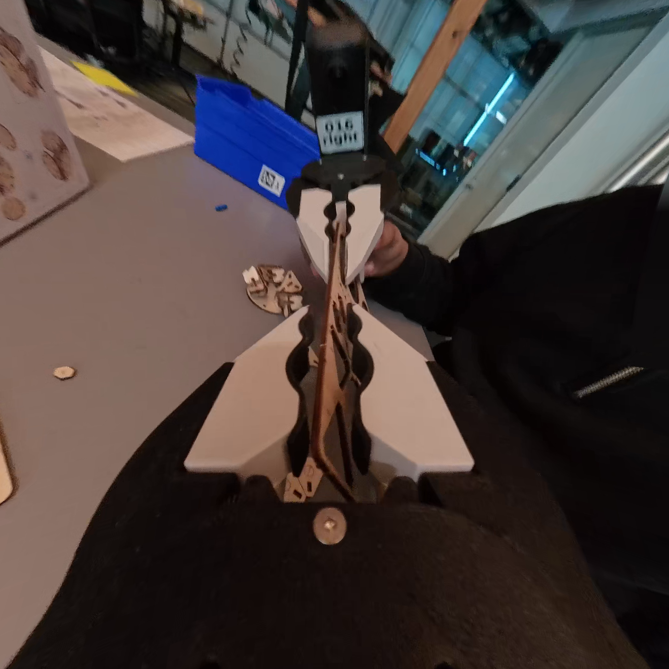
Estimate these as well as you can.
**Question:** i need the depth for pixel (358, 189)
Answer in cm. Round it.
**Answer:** 22 centimetres

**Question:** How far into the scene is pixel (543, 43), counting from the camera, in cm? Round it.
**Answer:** 351 centimetres

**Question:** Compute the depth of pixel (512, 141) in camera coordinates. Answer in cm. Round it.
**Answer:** 309 centimetres

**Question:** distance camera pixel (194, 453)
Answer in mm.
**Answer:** 66 millimetres

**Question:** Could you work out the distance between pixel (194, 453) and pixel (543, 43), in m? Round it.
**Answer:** 5.69 metres

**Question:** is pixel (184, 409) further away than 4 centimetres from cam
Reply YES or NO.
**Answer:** YES

